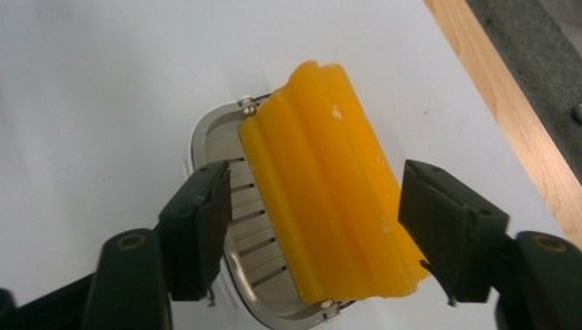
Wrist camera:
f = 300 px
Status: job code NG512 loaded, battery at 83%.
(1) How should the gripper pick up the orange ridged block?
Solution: Close the fingers gently on its two opposite sides and lift it straight up, so that it doesn't get dented or slip.
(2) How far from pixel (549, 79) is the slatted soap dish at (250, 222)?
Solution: 135.3cm
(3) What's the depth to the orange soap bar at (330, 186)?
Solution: 14.0cm
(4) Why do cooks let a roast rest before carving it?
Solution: Resting lets the juices settle back into the meat, so less runs out when it is cut.
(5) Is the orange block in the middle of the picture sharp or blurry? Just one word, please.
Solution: Sharp
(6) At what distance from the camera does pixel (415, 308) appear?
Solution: 20.1cm
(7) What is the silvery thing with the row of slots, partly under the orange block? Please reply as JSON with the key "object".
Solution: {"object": "slotted metal dish"}
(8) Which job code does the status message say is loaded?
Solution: The loaded job code is NG512.
